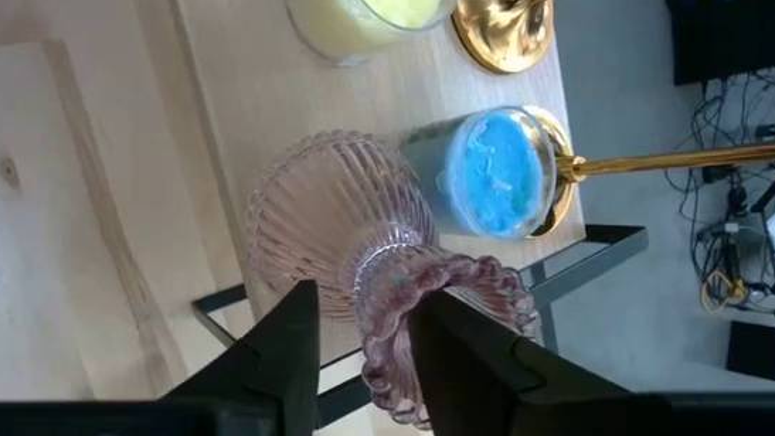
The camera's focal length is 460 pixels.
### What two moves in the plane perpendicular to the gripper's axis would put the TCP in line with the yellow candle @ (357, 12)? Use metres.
Go 0.001 m to the left and 0.069 m up.

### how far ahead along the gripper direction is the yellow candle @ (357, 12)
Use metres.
Roughly 0.069 m ahead of the tips.

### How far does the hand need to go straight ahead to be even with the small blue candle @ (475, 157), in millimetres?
79 mm.

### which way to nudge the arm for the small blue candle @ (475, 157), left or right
Looks like right.

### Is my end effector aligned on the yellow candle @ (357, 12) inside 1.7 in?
no

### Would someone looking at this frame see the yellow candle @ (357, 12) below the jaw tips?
No.

